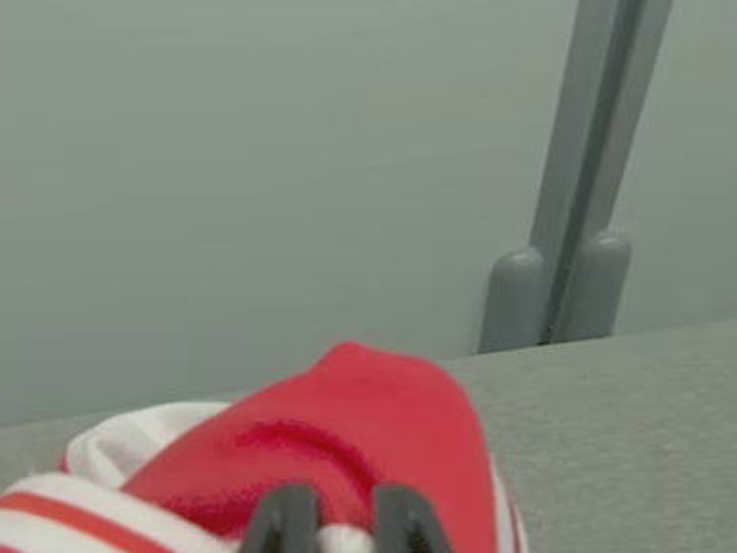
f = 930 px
Determine whether point (184, 91) is positioned at a distance of less than 22 cm from the camera. no
What's the z-distance of point (675, 478) from the camera, in cm? Number only. 30.2
distance from camera to point (161, 228), in cm? Number only. 58.0
I'm checking: point (215, 120) further than 30 cm from the camera? yes
depth check: point (554, 495) vs point (232, 144), which is farther point (232, 144)
What distance separates point (717, 430) from point (161, 228), in cm? Number only. 36.5
dist point (215, 120) to point (184, 91), in cm? Number only. 2.4
Is the camera more than 20 cm away from point (717, 430)? yes
